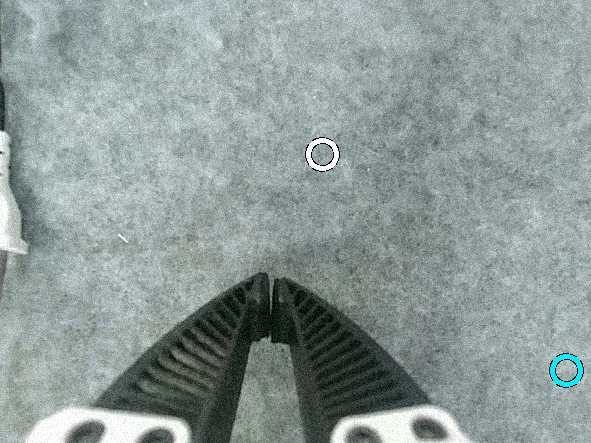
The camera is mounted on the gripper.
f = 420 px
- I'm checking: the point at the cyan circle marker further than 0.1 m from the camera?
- Yes.
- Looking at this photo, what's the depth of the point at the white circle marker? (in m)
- 0.145 m.
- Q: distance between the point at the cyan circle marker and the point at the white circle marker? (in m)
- 0.114 m.
